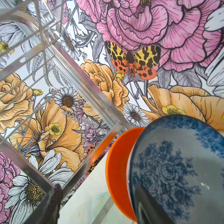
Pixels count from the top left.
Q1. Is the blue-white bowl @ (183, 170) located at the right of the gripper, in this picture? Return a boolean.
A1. True

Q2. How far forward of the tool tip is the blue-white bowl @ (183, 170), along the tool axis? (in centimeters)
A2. 4.6 cm

